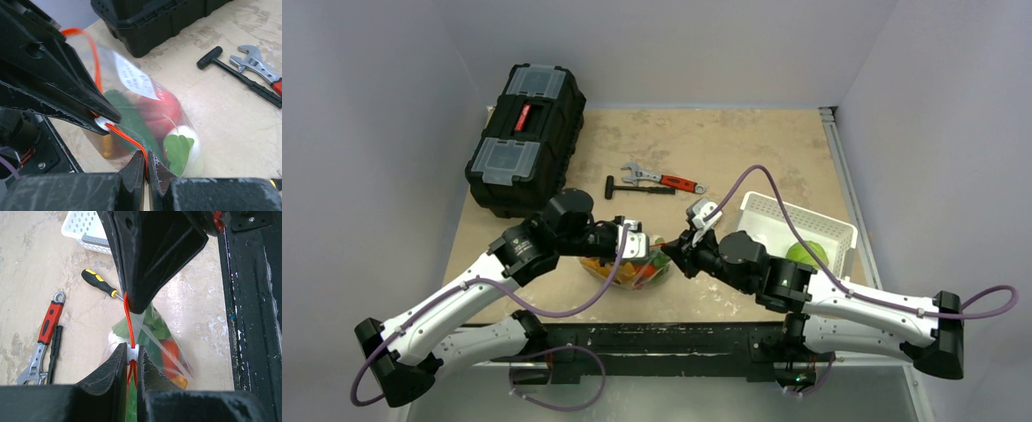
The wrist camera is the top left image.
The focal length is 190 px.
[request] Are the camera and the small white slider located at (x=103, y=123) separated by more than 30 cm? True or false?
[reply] False
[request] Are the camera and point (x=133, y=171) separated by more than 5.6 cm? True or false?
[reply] True
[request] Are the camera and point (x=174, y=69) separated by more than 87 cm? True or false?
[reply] False
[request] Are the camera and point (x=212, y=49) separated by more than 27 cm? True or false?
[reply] True
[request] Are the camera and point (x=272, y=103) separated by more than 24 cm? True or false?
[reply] True
